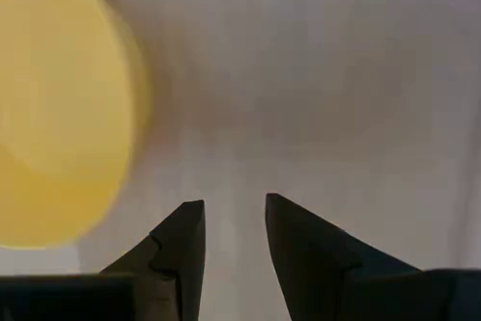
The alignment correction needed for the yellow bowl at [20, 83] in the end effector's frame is 10 centimetres left and 3 centimetres up.
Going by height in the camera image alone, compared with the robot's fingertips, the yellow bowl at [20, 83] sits higher.
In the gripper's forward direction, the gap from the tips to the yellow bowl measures 5 centimetres.
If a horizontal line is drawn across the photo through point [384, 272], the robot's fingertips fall above it.
